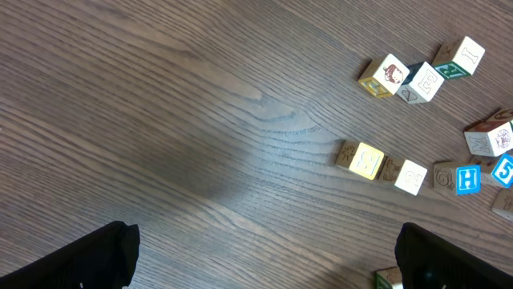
The gap from the gripper tips to the yellow cube near (361,159) is around 0.197 m.
